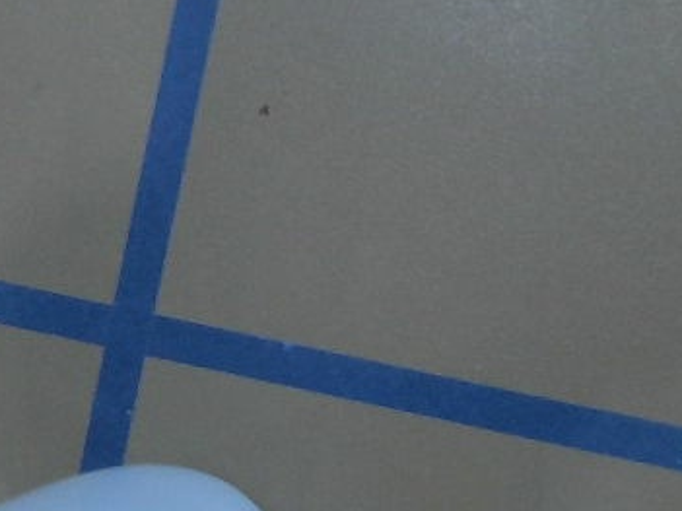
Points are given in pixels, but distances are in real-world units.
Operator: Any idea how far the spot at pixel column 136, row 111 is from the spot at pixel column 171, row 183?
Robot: About 0.8 in
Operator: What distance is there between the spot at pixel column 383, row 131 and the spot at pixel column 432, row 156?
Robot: About 0.5 in
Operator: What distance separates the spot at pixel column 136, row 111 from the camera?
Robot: About 8.4 in
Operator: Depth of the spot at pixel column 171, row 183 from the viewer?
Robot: About 8.4 in
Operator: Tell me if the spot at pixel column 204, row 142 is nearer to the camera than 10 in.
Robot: Yes
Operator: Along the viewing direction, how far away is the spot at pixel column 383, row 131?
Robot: About 8.4 in
